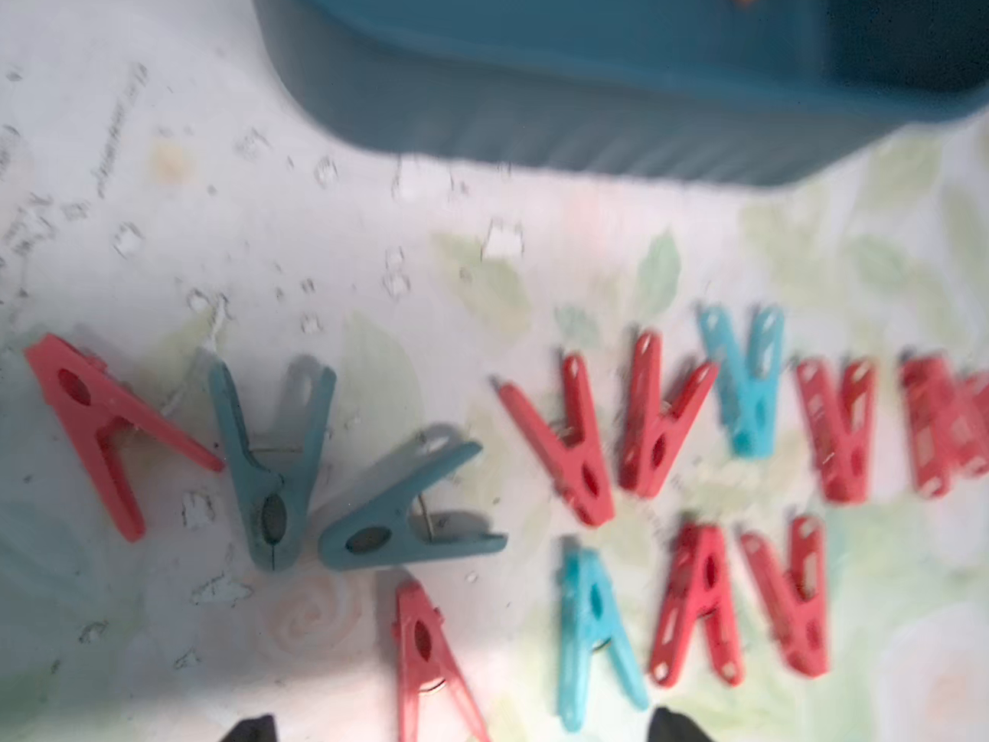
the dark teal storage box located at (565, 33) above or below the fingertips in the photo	above
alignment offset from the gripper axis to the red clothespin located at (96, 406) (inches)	3.9 to the left and 1.2 up
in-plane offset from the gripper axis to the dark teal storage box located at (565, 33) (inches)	1.5 to the right and 4.9 up
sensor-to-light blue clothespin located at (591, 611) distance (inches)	6.8
